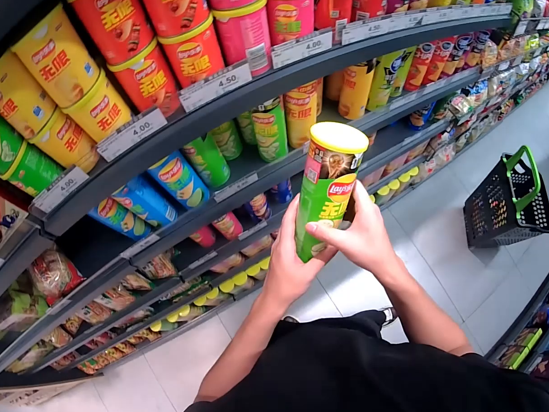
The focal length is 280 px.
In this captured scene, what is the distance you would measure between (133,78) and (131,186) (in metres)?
0.197

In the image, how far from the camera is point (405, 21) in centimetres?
37.3

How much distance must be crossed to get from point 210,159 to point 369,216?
0.331 meters

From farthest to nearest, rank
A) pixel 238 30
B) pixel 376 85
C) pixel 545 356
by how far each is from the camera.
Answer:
pixel 545 356
pixel 376 85
pixel 238 30

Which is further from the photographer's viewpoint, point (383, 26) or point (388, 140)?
point (388, 140)

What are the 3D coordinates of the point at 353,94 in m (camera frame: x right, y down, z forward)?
(0.174, -0.254, 0.574)

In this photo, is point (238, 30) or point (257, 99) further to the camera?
point (257, 99)

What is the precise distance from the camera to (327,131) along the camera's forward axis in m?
0.313

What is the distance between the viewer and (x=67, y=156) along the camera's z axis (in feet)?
0.963

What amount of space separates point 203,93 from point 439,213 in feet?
5.472

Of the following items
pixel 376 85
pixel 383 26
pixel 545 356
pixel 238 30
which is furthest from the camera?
pixel 545 356

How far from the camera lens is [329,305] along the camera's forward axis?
56.29 inches

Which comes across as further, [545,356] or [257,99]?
[545,356]

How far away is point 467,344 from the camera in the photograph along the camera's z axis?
1.091 ft

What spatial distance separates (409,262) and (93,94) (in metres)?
1.710

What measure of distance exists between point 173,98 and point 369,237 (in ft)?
1.040

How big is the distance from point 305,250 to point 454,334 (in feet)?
0.923

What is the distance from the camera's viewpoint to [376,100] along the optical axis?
61.8 centimetres

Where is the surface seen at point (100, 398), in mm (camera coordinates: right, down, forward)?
(-1156, 1201, 1190)

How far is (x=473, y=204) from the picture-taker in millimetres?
1369

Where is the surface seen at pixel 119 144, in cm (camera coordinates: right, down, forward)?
(-20.9, -8.3, 32.4)

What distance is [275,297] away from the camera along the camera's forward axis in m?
0.392

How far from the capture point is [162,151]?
1.286 ft
